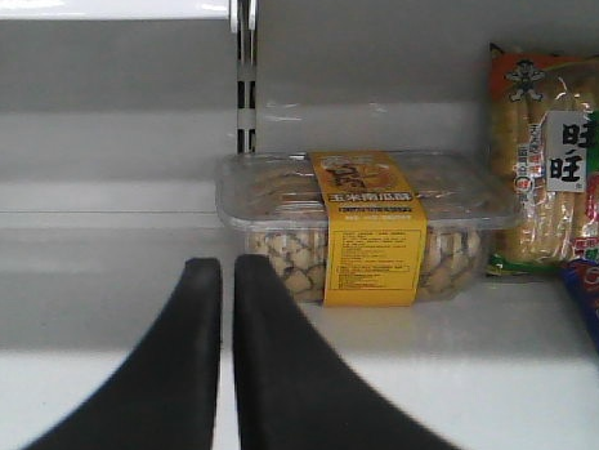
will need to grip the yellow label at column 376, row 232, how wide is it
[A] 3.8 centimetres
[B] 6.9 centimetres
B
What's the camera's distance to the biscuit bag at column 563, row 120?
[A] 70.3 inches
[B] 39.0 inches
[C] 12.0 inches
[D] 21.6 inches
D
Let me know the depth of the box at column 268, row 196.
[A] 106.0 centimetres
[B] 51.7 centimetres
B
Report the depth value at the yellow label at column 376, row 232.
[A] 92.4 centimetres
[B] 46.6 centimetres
B
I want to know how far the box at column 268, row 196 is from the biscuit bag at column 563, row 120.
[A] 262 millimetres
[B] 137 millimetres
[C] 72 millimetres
A
